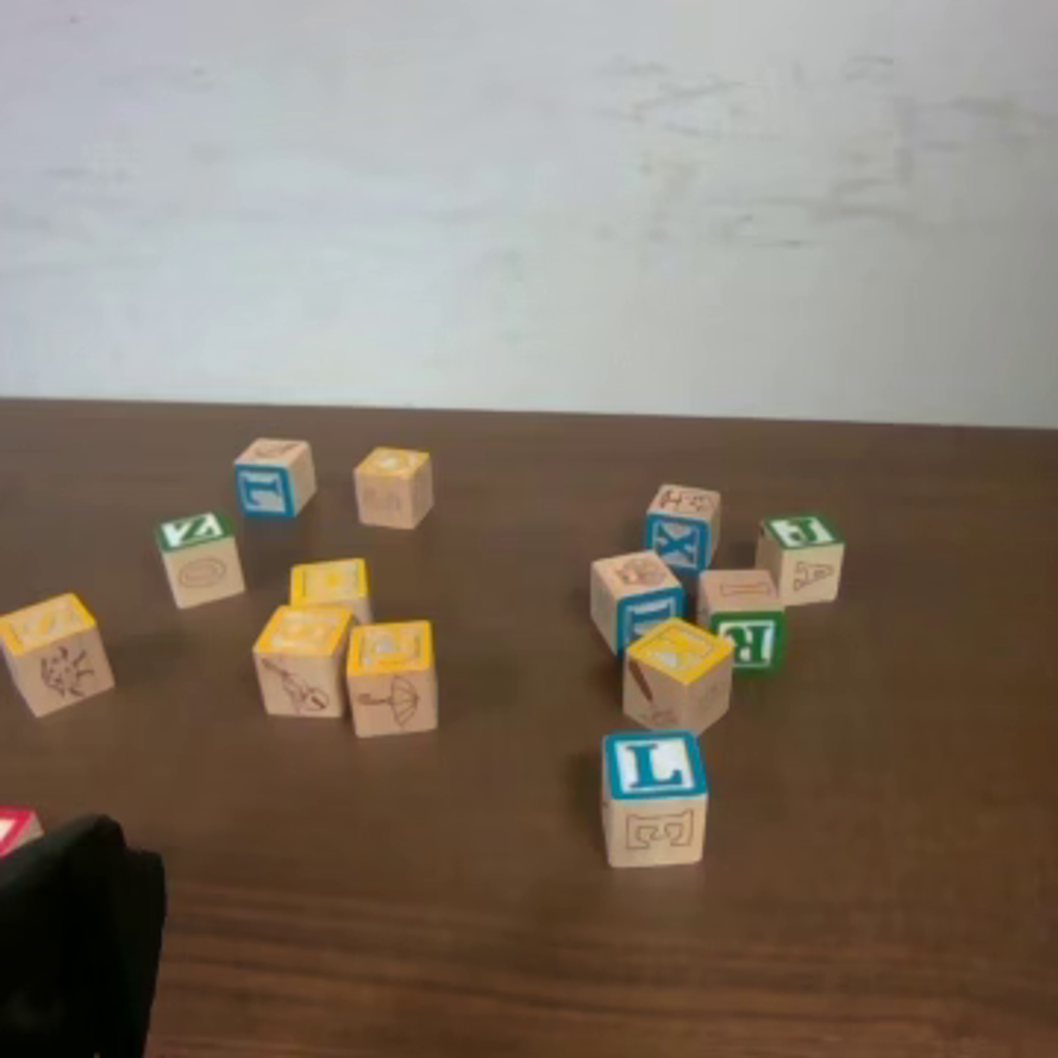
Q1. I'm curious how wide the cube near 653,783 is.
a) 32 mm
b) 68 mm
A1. a

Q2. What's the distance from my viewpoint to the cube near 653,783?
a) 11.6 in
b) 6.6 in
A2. a

